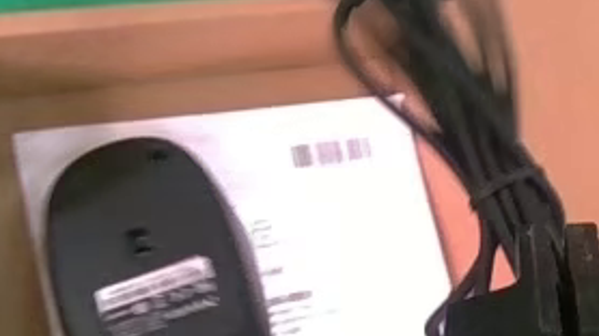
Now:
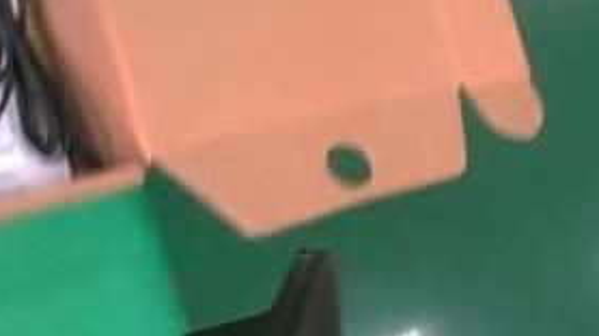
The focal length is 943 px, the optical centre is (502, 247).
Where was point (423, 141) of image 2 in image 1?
out of view
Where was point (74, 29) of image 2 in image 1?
out of view
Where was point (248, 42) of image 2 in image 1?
out of view
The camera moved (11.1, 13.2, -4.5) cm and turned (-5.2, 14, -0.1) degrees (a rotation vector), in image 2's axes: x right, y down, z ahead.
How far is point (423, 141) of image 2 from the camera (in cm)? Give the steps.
Match in image 1: out of view, so can't triangulate
Depth by eye ~ 49.3 cm
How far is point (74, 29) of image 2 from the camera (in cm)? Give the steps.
Match in image 1: out of view, so can't triangulate
Depth by eye ~ 40.6 cm
